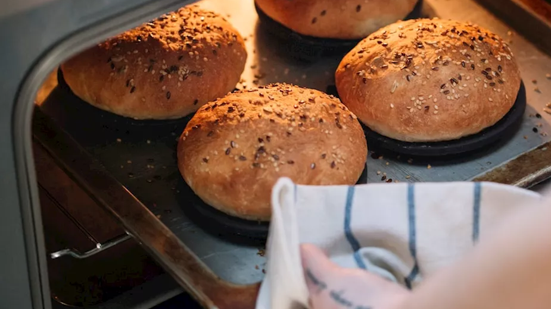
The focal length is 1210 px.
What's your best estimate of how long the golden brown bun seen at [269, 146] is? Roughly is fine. 4 inches
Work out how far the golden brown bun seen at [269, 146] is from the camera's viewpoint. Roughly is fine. 28 inches
